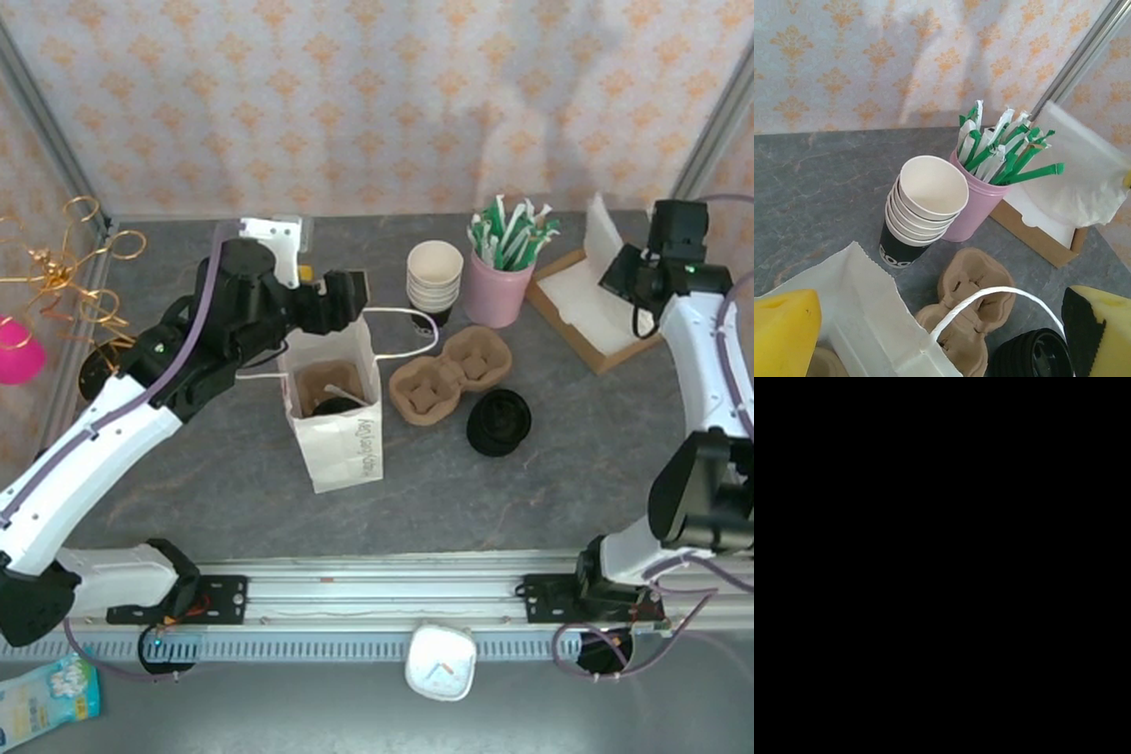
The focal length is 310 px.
**Question:** Where along the depth axis is the white napkin at x=1076, y=177, counting from the camera? Answer in m.
**Answer:** roughly 0.521 m

**Question:** The point at x=1042, y=44 and the white napkin at x=1076, y=177: distance? Answer in m.
**Answer:** roughly 0.344 m

**Question:** The point at x=1042, y=44 is how far from the camera? Answer in m.
**Answer:** roughly 0.687 m

**Question:** Which sits further from the lens, the bag at x=861, y=315 or the point at x=1097, y=119?
**Answer:** the point at x=1097, y=119

**Question:** how far away is the point at x=939, y=121 from the bag at x=861, y=315
Answer in m.
**Answer:** roughly 0.585 m

